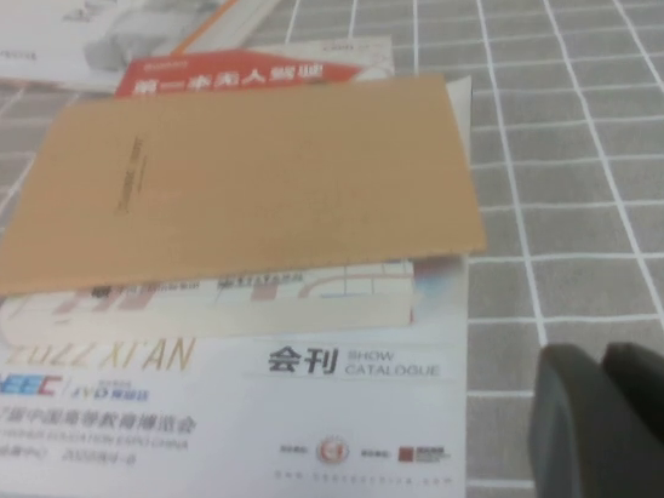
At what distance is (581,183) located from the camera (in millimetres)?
363

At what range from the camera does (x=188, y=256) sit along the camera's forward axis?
0.299 metres

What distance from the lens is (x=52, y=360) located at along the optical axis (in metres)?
0.298

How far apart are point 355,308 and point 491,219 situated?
0.330 ft

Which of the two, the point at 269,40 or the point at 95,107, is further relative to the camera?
the point at 269,40

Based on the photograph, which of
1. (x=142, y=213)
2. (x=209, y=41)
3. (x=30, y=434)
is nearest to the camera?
(x=30, y=434)

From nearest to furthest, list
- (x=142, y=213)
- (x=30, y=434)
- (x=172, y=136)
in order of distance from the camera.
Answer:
1. (x=30, y=434)
2. (x=142, y=213)
3. (x=172, y=136)

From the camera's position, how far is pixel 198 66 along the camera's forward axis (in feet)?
1.459

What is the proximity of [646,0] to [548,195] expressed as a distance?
0.774ft

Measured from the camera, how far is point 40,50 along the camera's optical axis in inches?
20.97

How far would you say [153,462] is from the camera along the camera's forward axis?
258mm

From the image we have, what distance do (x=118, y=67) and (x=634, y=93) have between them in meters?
0.331

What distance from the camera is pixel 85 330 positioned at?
0.296 meters

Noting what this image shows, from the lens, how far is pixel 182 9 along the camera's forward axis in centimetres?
54.3

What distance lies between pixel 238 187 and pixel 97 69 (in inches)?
9.50

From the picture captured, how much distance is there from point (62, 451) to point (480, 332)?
166 millimetres

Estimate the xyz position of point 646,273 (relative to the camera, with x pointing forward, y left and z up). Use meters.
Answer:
(0.312, -0.131, -0.010)

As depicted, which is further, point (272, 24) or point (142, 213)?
point (272, 24)

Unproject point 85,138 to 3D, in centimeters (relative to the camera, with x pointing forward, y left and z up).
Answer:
(36.3, 12.3, 5.5)

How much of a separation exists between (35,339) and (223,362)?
0.268 feet

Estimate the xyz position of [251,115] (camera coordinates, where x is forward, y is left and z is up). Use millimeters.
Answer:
(365, 40, 67)

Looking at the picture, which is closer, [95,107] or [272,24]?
[95,107]

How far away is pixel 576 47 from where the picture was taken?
0.470 meters
